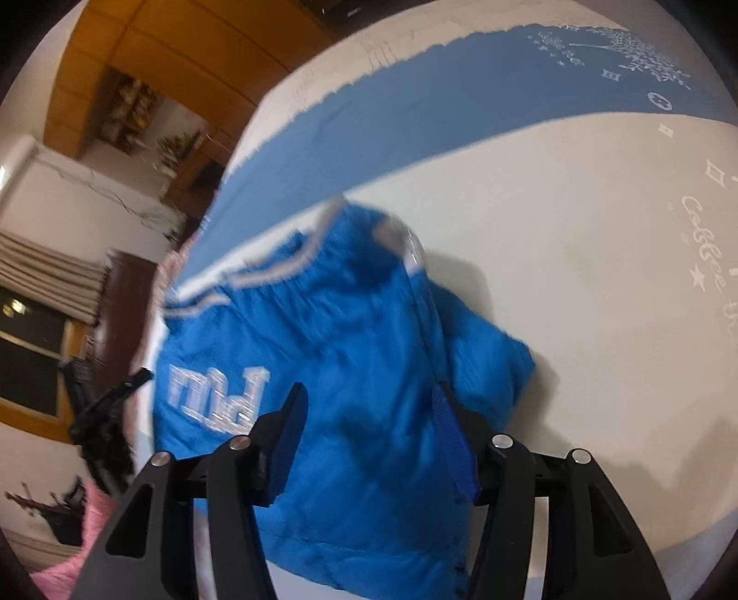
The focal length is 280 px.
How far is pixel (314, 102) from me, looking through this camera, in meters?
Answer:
0.437 meters.
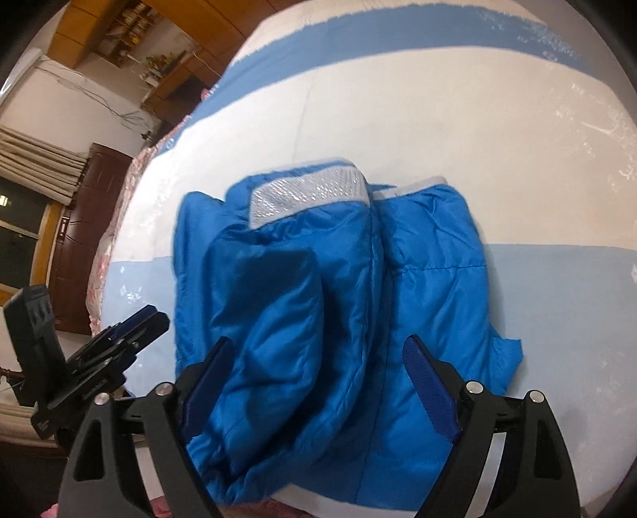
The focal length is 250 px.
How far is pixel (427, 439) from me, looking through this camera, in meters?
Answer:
0.130 meters.
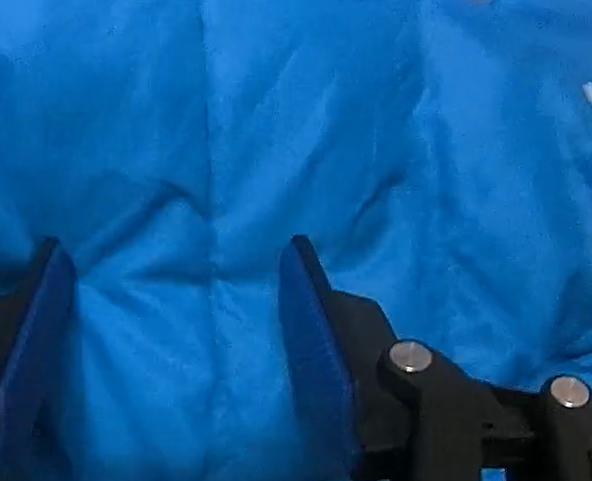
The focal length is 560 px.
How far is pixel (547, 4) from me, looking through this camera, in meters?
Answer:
0.260 meters.
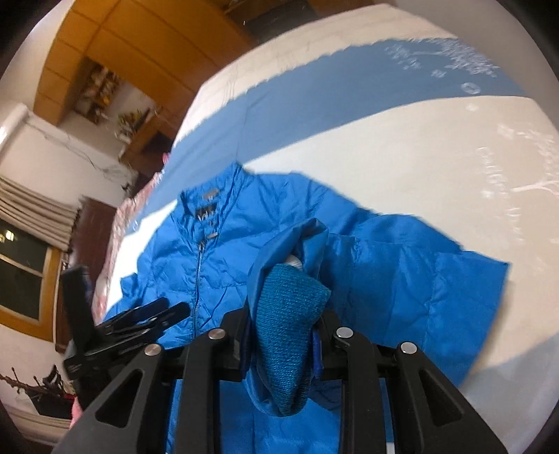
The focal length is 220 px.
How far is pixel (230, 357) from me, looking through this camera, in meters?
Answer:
0.068 meters.
